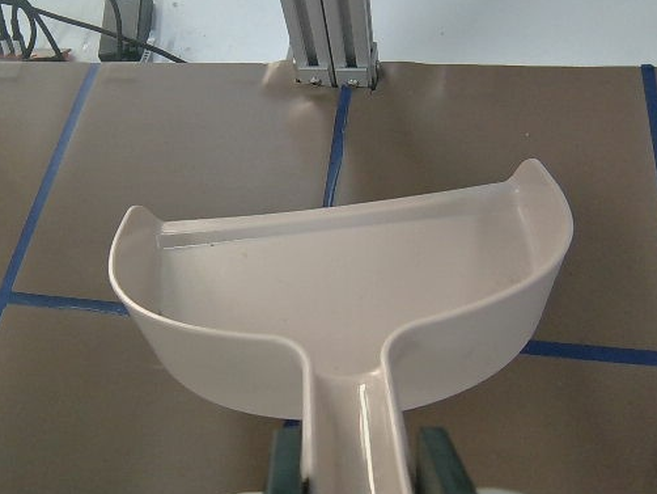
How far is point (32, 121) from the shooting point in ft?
1.79

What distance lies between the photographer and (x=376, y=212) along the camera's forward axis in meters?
0.28

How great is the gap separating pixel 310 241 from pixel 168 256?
0.07 metres

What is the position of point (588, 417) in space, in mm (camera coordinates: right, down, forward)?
(158, 104, 374)

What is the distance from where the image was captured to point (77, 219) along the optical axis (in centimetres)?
49.2

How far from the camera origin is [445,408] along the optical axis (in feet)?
1.27

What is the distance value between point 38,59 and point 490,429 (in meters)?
0.57

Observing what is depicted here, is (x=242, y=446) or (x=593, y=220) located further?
(x=593, y=220)

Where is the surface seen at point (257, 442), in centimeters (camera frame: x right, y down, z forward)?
(-4.6, 12.6, 39.4)

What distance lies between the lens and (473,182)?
458mm

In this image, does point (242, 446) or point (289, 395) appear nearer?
point (289, 395)

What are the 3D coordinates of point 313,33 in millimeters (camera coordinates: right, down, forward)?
(-12, -163, 465)

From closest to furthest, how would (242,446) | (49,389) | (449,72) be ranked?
(242,446) < (49,389) < (449,72)

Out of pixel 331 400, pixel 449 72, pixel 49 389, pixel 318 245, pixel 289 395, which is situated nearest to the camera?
pixel 331 400

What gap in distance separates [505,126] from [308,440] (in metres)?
0.39

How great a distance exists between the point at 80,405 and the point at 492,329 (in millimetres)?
327

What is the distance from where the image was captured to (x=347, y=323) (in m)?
0.26

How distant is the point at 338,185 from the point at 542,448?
232 millimetres

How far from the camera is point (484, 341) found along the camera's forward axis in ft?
0.66

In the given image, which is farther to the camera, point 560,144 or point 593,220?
point 560,144

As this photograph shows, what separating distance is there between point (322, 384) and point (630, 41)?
55.9 cm

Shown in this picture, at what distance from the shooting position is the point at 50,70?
0.57 metres

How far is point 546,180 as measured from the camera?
26.0 centimetres
